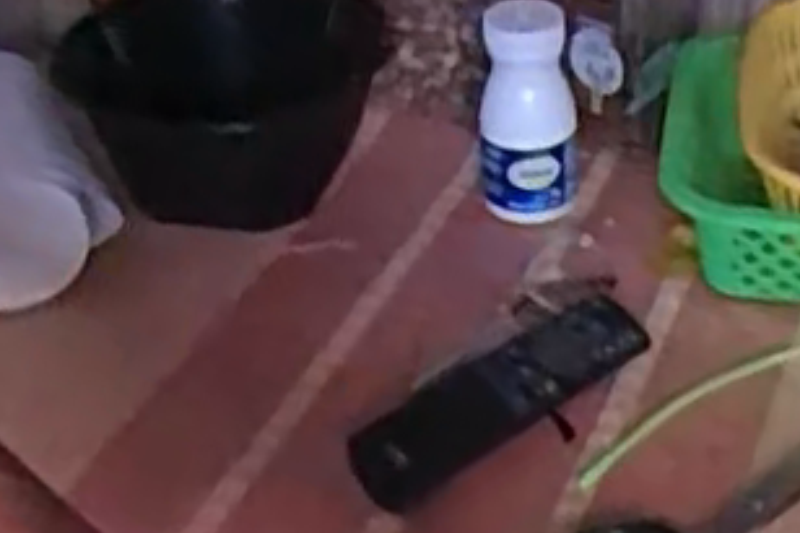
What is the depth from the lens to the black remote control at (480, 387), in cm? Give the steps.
Opposite edges: (359, 487), (639, 323)
Actual size across the line of sight ≈ 13.9 cm
Size in pixels = sqrt((639 - 359)^2 + (487 - 323)^2) = 324 px
Focal length ≈ 1560 px
Depth = focal length * actual size / size in pixels = 1560 * 13.9 / 324 = 66.9 cm
